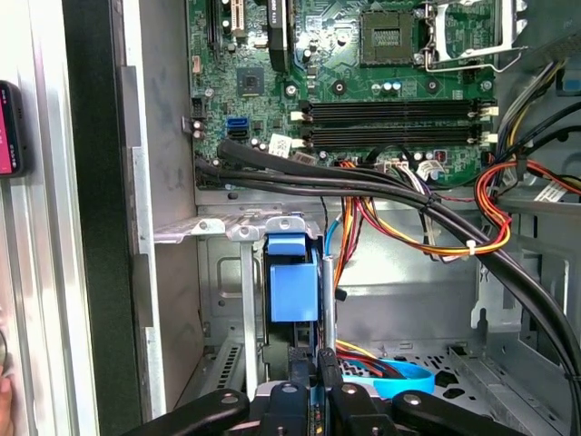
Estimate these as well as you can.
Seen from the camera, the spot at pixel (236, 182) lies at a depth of 24.2 centimeters.
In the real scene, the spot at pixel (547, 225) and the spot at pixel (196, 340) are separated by 26.8 centimeters, point to point.
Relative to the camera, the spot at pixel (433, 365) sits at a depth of 30.3 centimeters.
